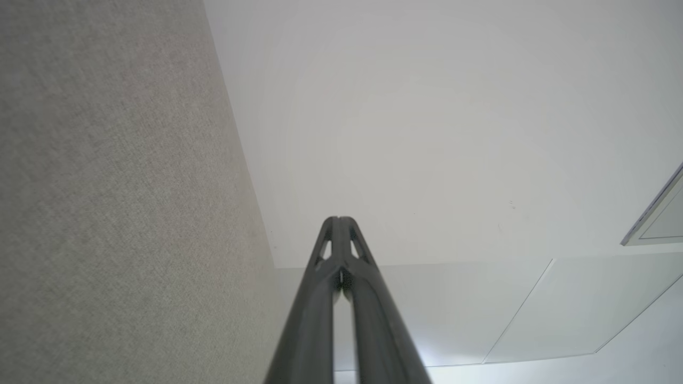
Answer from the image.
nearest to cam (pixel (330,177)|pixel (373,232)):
Pixel (330,177).
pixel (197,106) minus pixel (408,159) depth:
-14 in.
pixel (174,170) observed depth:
9 in.
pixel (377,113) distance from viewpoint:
23 in.
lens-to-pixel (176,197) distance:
9 in.
